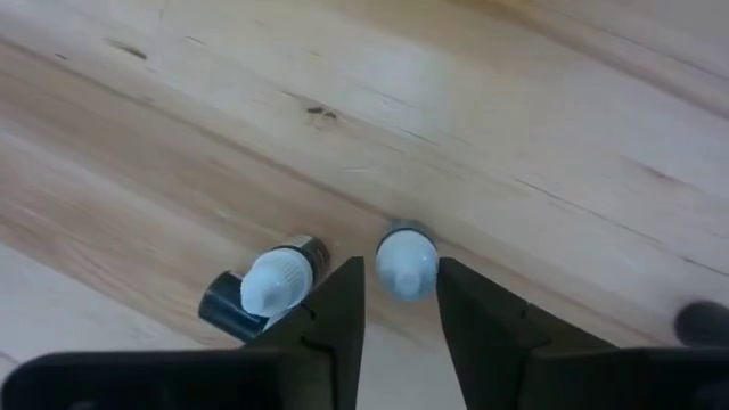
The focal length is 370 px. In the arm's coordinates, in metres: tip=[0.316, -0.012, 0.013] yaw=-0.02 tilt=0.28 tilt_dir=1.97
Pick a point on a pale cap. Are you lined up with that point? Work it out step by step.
Pale cap: pixel (406, 246)
Where the gripper would land: (401, 270)
Error right in the image ≈ 0.001 m
Error up in the image ≈ 0.007 m
Image right, in the arm's axes = (cos(yaw), sin(yaw)) = (cos(-0.02), sin(-0.02)) = (1.000, -0.020)
Image up, in the arm's axes = (-sin(yaw), cos(yaw)) = (0.020, 1.000)
Move = error right * image right + error up * image up = 0.001 * (1.000, -0.020) + 0.007 * (0.020, 1.000) = (0.001, 0.007) m
Goal = tip + move = (0.316, -0.012) + (0.001, 0.007) = (0.317, -0.005) m
Length of the move = sqrt(0.001^2 + 0.007^2) = 0.007 m
Lined up (within 0.02 m)? 0.007 < 0.02, so yes
